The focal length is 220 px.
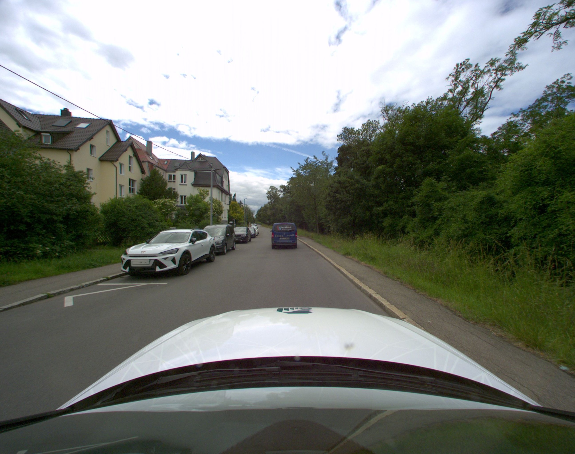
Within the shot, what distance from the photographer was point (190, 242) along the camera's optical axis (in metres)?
7.73

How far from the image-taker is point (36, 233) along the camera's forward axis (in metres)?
7.80

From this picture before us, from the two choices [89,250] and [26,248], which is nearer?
[26,248]

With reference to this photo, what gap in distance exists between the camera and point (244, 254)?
1051 centimetres

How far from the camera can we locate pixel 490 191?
7883 millimetres

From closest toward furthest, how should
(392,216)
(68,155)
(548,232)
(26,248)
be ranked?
(548,232) < (26,248) < (68,155) < (392,216)

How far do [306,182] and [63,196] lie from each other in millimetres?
28960

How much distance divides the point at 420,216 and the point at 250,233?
16538 mm

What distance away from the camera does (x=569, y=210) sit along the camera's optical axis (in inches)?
167

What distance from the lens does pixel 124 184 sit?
94.6 ft

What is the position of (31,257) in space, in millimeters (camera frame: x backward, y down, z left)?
(-5983, 877, 7220)

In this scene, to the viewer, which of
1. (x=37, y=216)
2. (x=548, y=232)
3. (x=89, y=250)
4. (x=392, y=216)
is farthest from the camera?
(x=392, y=216)

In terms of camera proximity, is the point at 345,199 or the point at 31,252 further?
the point at 345,199

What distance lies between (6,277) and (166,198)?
27485 mm

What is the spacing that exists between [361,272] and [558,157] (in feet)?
16.0

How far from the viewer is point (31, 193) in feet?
25.1

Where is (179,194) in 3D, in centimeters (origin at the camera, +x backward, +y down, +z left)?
(-3516, -512, 1838)

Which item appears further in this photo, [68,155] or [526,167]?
[68,155]

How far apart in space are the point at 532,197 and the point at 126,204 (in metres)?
17.5

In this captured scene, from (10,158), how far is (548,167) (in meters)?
15.1

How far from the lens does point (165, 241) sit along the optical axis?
21.6 feet

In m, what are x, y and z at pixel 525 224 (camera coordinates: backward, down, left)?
(-5.51, -0.04, -5.99)

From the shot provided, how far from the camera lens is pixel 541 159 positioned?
499 centimetres
